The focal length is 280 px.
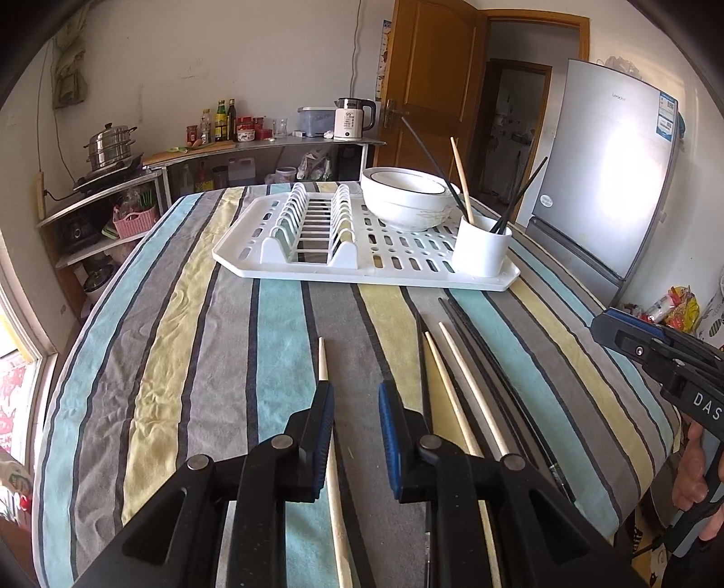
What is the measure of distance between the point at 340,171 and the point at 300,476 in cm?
182.8

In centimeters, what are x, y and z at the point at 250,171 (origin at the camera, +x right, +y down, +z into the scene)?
(-60.1, -80.8, 131.7)

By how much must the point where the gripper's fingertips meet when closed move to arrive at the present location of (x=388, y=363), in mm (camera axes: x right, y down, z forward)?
(24, 3, 91)

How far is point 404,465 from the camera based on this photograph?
0.230 ft

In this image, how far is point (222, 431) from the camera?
0.521 feet

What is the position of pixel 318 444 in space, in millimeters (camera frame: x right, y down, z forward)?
(-13, 41, 82)

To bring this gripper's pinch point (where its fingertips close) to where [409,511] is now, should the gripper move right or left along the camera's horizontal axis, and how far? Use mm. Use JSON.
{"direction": "right", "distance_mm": 30}

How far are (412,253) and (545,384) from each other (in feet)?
0.74

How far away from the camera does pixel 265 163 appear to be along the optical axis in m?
1.43

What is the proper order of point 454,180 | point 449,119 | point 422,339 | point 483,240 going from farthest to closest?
point 454,180 > point 449,119 > point 483,240 > point 422,339

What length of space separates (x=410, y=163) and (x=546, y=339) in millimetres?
1620

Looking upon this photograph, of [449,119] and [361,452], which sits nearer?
[361,452]

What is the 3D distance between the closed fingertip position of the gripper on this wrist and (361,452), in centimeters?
6.1

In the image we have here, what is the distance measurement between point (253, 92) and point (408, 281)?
1623 mm

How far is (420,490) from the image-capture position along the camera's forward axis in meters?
0.06

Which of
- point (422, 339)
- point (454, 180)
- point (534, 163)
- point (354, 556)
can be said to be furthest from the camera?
point (534, 163)

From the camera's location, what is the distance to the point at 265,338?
0.744 feet

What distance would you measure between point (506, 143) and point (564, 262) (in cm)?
315.4

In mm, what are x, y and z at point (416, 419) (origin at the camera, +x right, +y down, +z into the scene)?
(20, 36, 91)

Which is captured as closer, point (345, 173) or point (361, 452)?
point (361, 452)

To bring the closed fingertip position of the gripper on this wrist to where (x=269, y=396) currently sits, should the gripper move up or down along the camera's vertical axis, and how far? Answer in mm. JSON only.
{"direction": "down", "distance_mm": 22}

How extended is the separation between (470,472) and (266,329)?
0.681ft

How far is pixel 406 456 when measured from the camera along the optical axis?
7.3 centimetres

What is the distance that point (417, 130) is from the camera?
54.95 inches

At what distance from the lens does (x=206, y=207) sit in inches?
17.67

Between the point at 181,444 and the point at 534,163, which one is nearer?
the point at 181,444

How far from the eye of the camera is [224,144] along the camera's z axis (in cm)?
103.5
